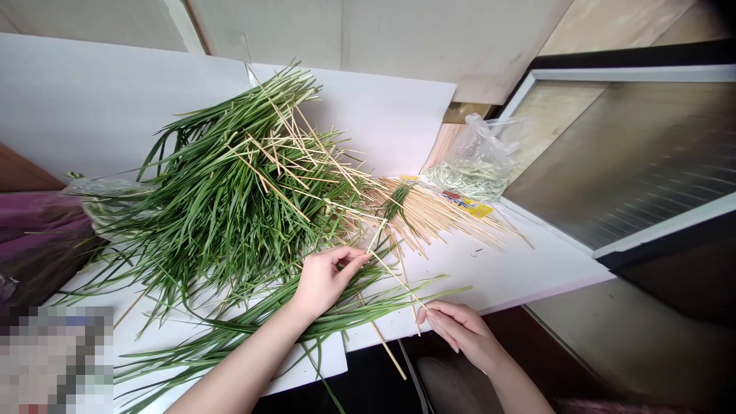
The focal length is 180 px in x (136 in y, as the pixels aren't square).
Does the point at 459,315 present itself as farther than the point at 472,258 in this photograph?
No

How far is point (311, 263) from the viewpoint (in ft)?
0.758

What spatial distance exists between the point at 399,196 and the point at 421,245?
22.2cm

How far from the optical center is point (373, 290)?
0.315 m

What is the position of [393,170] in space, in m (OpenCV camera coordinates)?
(0.135, -0.218, 0.759)

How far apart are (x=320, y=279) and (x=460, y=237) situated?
0.367 m

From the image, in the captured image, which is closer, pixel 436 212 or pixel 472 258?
pixel 472 258

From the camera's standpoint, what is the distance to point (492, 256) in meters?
0.402

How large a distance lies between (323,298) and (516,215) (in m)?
0.612

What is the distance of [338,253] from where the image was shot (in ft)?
0.787

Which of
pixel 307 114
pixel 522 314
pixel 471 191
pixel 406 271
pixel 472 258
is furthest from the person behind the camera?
pixel 522 314

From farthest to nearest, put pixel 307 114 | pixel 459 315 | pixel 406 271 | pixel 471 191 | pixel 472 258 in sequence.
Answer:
1. pixel 471 191
2. pixel 307 114
3. pixel 472 258
4. pixel 406 271
5. pixel 459 315

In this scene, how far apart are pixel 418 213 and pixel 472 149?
0.292 meters

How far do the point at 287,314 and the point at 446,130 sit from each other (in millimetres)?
752

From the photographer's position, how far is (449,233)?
447 mm

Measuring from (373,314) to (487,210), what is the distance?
498 millimetres

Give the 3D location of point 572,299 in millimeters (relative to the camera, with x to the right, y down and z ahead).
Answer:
(1122, 627, 972)

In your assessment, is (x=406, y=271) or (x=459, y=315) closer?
(x=459, y=315)

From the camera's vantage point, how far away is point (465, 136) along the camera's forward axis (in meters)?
0.522

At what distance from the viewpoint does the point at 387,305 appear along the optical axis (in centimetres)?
25.2

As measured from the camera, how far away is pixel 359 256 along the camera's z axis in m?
0.262

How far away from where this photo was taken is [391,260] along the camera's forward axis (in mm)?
366

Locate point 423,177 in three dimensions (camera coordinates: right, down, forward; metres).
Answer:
(0.248, -0.173, 0.723)
